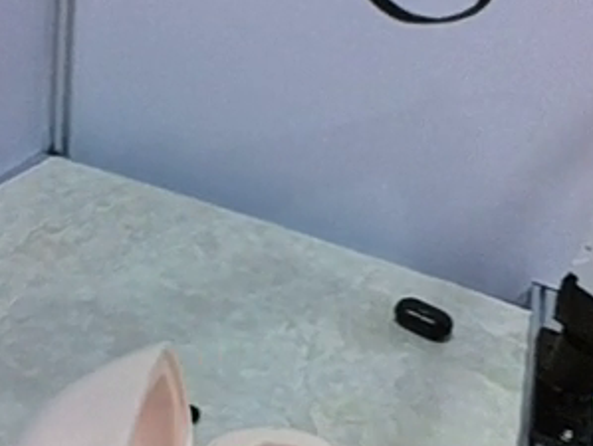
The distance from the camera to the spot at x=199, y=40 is 0.891 m.
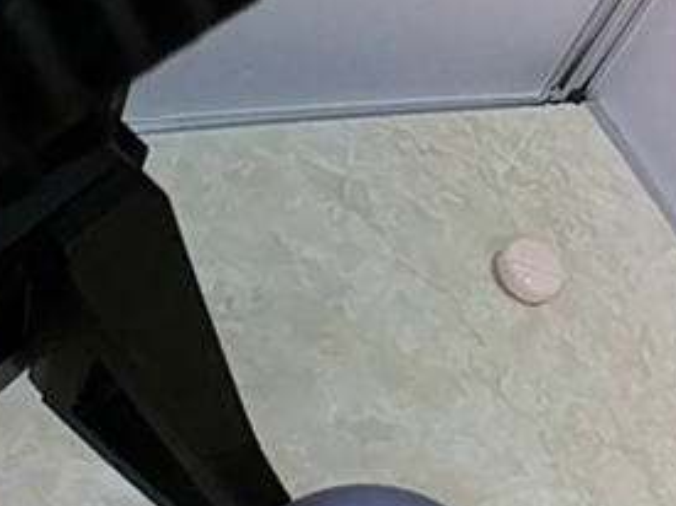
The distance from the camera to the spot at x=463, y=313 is 0.552 m.
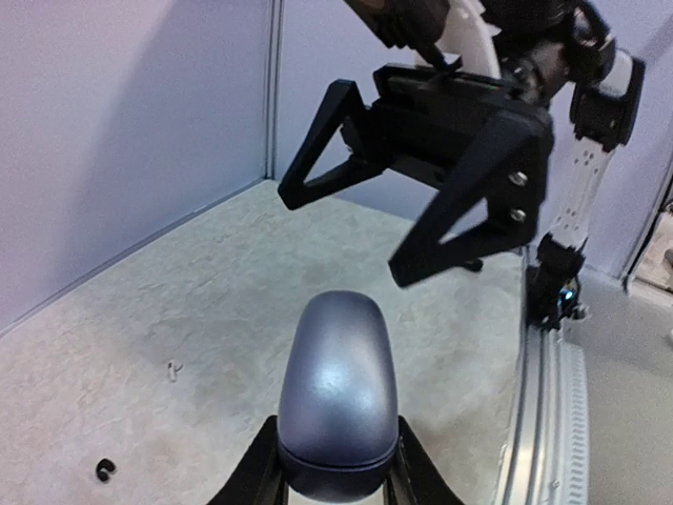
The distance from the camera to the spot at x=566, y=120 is 0.627 m.
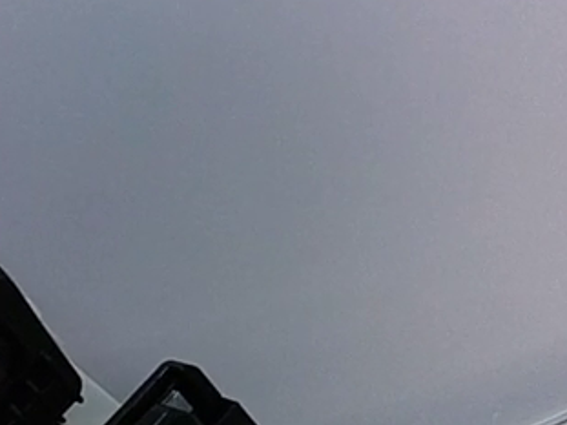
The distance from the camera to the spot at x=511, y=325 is 0.609 m.
